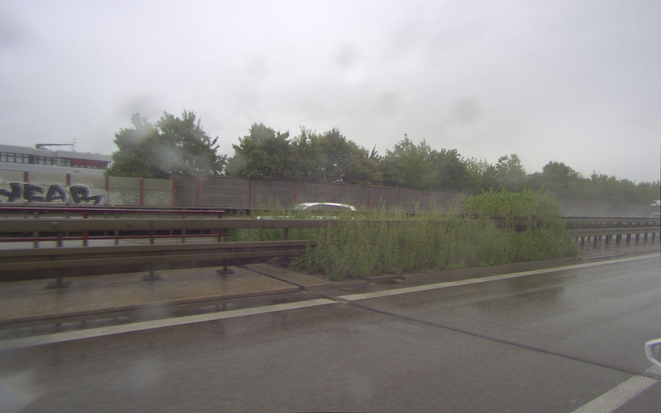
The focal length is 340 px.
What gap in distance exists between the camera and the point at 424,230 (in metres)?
9.18

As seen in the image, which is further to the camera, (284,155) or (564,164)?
(564,164)

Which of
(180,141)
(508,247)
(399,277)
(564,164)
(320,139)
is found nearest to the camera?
(399,277)

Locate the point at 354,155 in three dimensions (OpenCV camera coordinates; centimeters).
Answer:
(229, -541, 3572)

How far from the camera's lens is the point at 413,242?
8.37 m

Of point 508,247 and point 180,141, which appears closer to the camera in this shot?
point 508,247

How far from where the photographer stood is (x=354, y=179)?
113 feet

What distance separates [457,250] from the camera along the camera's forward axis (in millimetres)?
9082

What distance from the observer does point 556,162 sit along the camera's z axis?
2294 inches

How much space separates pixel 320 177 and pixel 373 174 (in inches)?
263

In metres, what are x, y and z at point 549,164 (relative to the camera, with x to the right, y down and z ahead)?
(37.20, -7.30, 58.25)

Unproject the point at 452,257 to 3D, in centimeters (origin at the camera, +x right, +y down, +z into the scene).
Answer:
(325, 126, 922)

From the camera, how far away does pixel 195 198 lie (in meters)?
25.9

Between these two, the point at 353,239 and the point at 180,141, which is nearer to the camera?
the point at 353,239

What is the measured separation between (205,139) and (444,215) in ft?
71.7

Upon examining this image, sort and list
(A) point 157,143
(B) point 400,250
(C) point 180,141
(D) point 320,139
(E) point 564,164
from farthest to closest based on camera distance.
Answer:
1. (E) point 564,164
2. (D) point 320,139
3. (C) point 180,141
4. (A) point 157,143
5. (B) point 400,250

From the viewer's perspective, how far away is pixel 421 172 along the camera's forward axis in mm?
37623

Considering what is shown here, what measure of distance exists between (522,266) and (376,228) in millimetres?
5102

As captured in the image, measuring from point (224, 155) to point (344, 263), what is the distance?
81.5 feet

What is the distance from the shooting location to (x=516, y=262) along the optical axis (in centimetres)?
985

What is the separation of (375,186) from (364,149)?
4958mm

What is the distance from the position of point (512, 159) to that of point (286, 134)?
129 ft

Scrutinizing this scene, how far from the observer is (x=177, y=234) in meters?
7.04
